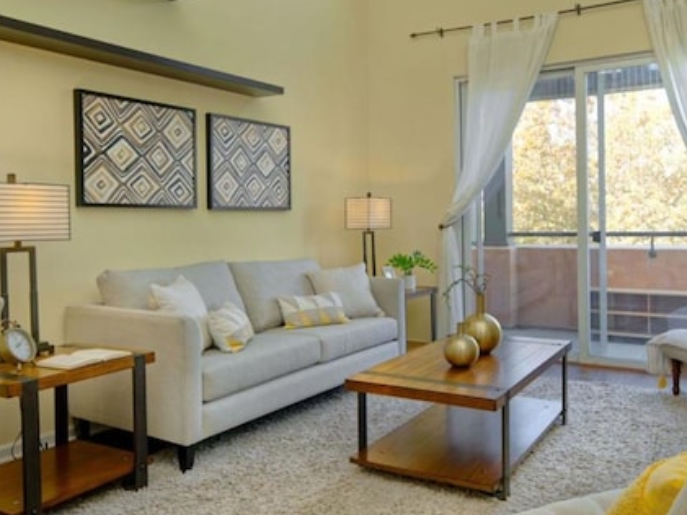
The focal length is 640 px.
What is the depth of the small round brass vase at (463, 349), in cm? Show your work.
Edges: (447, 337), (474, 364)
Physical span ~ 18.7 cm
Apparent span = sqrt((474 - 447)**2 + (364 - 337)**2) = 38 px
Distance from the camera = focal length * physical span / apparent span = 640 * 18.7 / 38 = 314.9 cm
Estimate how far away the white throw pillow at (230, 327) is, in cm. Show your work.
Edges: (220, 306), (240, 351)
Physical span ~ 26.4 cm
Apparent span = sqrt((240 - 220)**2 + (351 - 306)**2) = 49 px
Distance from the camera = focal length * physical span / apparent span = 640 * 26.4 / 49 = 344.8 cm
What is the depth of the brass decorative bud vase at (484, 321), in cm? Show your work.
Edges: (475, 295), (500, 341)
Physical span ~ 27.4 cm
Apparent span = sqrt((500 - 475)**2 + (341 - 295)**2) = 52 px
Distance from the camera = focal length * physical span / apparent span = 640 * 27.4 / 52 = 337.2 cm
